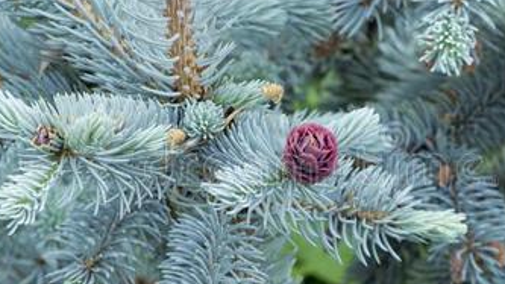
Question: Estimate the immature cone at (310, 152)'s real width, not how big it looks in the image.
Answer: 2.2 cm

